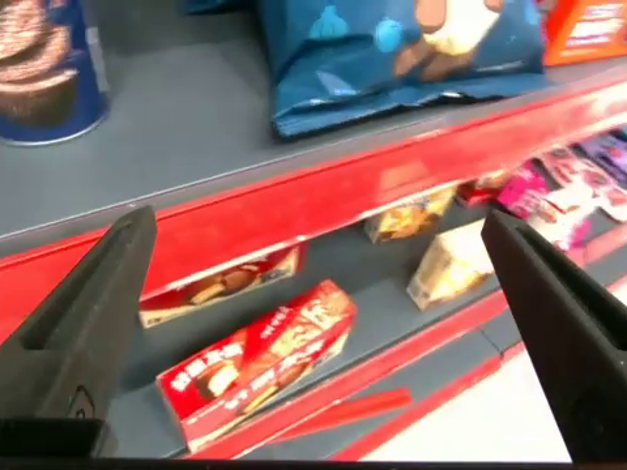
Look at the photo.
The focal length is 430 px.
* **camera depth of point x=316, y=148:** 228 millimetres
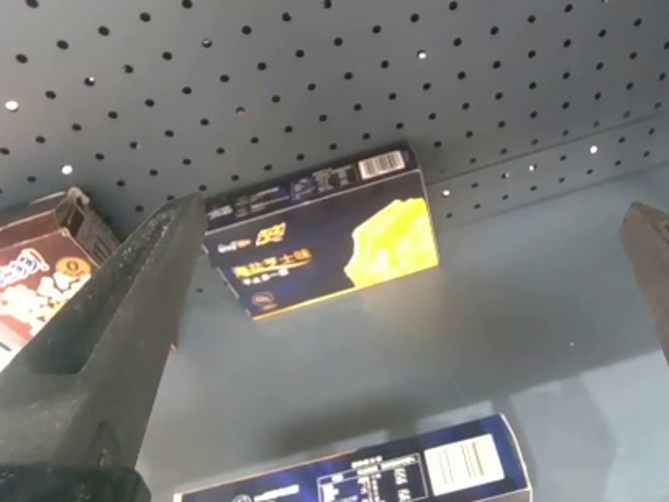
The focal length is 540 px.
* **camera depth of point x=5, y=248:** 357 millimetres
